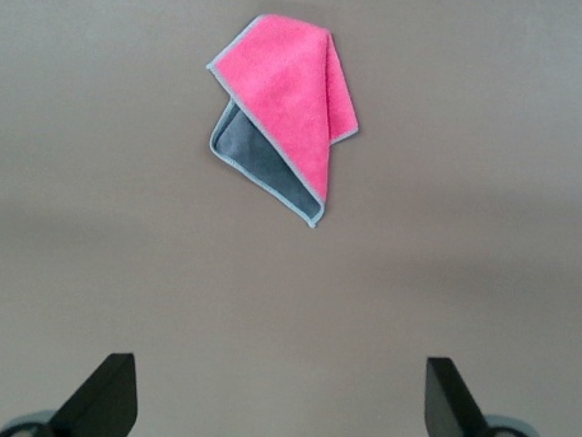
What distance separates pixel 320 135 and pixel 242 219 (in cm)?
13.6

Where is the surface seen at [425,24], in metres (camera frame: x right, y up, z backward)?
(0.145, 0.208, -0.510)

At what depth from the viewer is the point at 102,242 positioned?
601 mm

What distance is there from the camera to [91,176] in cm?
57.9

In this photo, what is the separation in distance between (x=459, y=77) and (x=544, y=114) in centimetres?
10.6

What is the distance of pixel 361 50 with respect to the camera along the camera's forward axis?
522mm

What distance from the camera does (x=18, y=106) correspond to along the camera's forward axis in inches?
22.08

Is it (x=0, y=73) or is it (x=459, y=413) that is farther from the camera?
(x=0, y=73)

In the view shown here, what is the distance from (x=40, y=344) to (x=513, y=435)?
658 mm

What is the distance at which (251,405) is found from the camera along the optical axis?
25.59 inches

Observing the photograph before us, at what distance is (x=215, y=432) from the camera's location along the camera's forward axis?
2.181 feet

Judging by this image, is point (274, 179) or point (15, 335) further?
point (15, 335)

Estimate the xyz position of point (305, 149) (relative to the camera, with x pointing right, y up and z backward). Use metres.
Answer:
(0.016, 0.077, -0.544)

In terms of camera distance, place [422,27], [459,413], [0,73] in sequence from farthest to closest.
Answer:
1. [0,73]
2. [422,27]
3. [459,413]

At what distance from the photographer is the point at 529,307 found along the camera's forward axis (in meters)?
0.591

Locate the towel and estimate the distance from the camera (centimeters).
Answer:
(284, 116), 53.7 centimeters

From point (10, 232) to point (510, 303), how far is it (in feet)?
1.988

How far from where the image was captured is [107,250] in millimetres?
603
